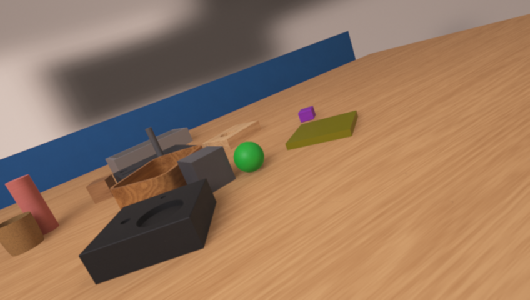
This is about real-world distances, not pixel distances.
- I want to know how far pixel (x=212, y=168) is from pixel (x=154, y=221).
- 94mm
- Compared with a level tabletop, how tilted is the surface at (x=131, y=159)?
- 90 deg
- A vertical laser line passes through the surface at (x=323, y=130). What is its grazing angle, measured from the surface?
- 90 deg
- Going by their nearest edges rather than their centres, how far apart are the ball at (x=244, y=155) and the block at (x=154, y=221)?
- 50mm
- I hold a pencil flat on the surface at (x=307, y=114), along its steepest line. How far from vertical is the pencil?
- 1 deg
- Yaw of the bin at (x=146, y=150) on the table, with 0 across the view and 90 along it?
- 40 deg
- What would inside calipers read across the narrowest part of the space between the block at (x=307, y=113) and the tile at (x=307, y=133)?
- 47mm
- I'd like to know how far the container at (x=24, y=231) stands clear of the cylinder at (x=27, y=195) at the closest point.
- 8mm
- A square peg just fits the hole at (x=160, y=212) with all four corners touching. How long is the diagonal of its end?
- 40mm
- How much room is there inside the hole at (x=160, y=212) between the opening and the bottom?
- 6mm
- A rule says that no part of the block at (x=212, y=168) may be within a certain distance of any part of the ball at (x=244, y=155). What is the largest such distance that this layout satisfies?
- 5mm
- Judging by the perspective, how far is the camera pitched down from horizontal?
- 15 deg
